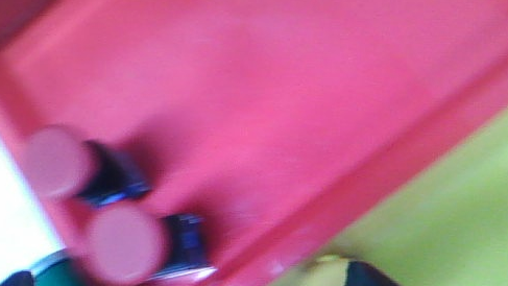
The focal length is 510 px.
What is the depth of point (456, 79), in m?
0.27
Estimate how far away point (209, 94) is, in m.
0.31
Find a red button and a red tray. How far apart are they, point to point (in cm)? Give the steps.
Red button: pixel (128, 240), depth ≈ 22.3 cm
Red tray: pixel (281, 72), depth ≈ 29.7 cm
Gap in the image plane ≈ 11.7 cm
Depth gap = 29.7 - 22.3 = 7.4 cm
Straight-line distance = sqrt(gap in the image plane^2 + depth gap^2) = sqrt(11.7^2 + 7.4^2) = 13.8 cm
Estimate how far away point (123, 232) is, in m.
0.23
